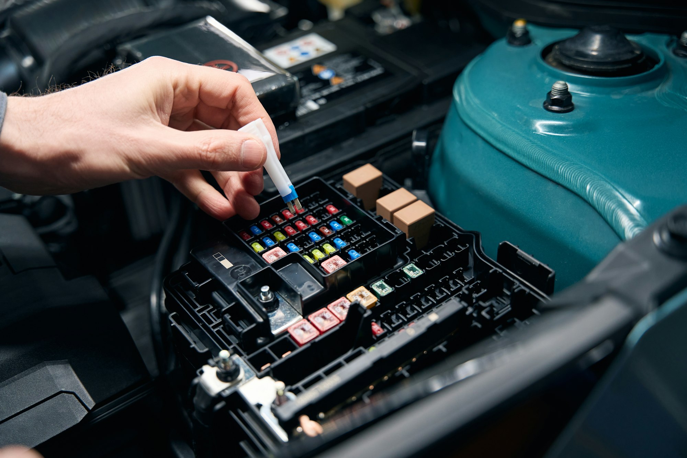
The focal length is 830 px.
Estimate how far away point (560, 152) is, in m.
0.470
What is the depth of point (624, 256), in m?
0.359
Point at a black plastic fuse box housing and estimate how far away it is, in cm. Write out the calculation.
Position in the image: (365, 337)
Edges: (173, 312), (549, 276)
Size in pixels = √((549 - 173)² + (312 - 276)²) = 378 px
Actual size ≈ 20.4 cm
Distance = focal length · actual size / size in pixels = 830 · 20.4 / 378 = 44.8 cm
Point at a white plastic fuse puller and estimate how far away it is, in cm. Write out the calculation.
Position in the image: (274, 164)
Edges: (252, 121), (295, 211)
Size in pixels = √((295 - 252)² + (211 - 121)²) = 100 px
Actual size ≈ 5.8 cm
Distance = focal length · actual size / size in pixels = 830 · 5.8 / 100 = 48.1 cm
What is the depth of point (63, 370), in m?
0.460
